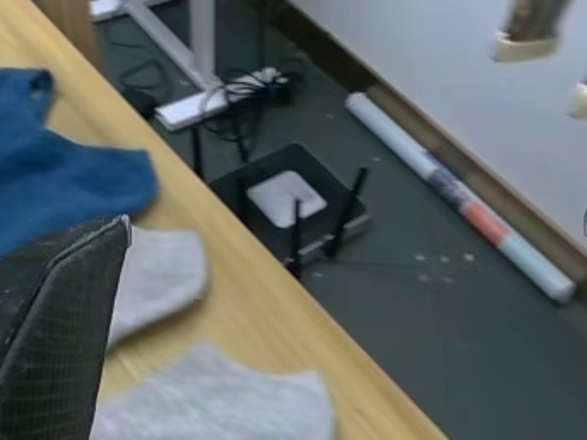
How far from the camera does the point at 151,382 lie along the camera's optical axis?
348 millimetres

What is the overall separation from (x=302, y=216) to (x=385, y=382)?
0.785 metres

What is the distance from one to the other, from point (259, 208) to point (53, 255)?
107.0cm

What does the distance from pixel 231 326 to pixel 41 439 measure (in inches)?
12.08

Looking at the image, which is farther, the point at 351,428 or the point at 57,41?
the point at 57,41

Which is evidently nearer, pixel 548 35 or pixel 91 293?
pixel 91 293

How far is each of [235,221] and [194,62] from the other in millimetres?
973

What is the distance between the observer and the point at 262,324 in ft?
1.255

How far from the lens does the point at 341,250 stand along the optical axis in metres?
1.207

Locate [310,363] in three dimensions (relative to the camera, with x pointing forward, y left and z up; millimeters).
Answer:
(369, -9, -77)

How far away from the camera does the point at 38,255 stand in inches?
3.23

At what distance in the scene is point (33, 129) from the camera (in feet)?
1.469

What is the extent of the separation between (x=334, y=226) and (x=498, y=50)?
0.867 meters

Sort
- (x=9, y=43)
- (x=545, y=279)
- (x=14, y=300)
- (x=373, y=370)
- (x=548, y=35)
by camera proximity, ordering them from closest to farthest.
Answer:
(x=14, y=300), (x=548, y=35), (x=373, y=370), (x=9, y=43), (x=545, y=279)

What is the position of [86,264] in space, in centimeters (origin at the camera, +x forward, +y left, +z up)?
(8.9, 2.7, -0.6)

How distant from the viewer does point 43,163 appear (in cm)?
43.0

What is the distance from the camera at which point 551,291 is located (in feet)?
3.751

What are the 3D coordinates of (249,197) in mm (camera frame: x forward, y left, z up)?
(1162, 76, 41)

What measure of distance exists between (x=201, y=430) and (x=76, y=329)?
0.262 metres

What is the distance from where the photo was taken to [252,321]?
1.258 ft

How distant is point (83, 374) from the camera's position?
8.8 centimetres

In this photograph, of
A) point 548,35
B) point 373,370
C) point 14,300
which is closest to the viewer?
point 14,300

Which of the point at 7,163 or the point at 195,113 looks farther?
the point at 195,113
